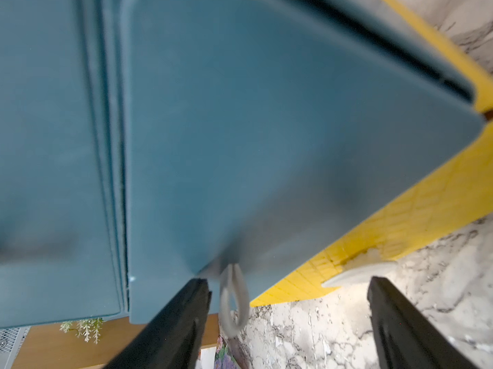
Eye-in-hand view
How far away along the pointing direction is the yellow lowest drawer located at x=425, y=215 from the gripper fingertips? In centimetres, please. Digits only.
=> 1.5
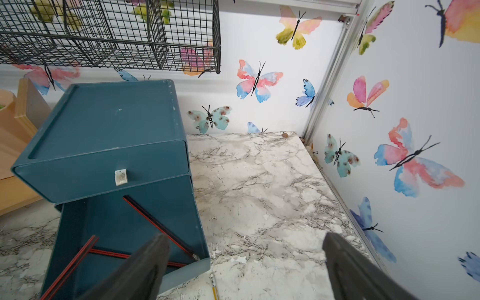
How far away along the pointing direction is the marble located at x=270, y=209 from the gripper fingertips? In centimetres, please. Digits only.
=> 25.7
